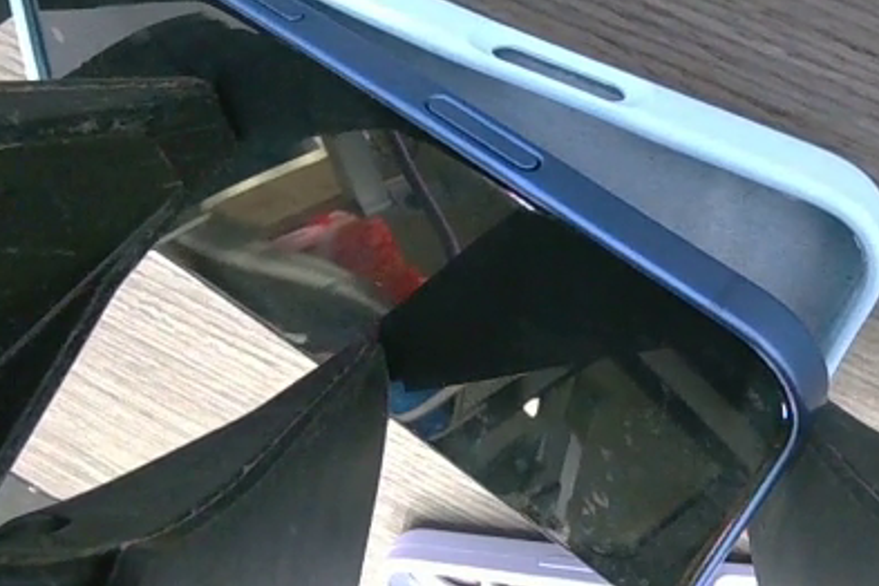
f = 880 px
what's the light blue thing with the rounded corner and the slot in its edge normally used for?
it goes around a device to protect it from drops and scratches.

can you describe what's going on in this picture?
a blue-edged phone with a dark, reflective screen lies at an angle, with a light blue case next to it. black gripper fingers reach in over it, and something pale purple peeks in at the bottom. the surface underneath has a wood-grain look.

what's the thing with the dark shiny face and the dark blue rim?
it's a smartphone with its screen off.

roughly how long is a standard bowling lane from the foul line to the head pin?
about 18 metres, or 60 feet

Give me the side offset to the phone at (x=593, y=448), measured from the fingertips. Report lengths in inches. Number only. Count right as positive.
0.2

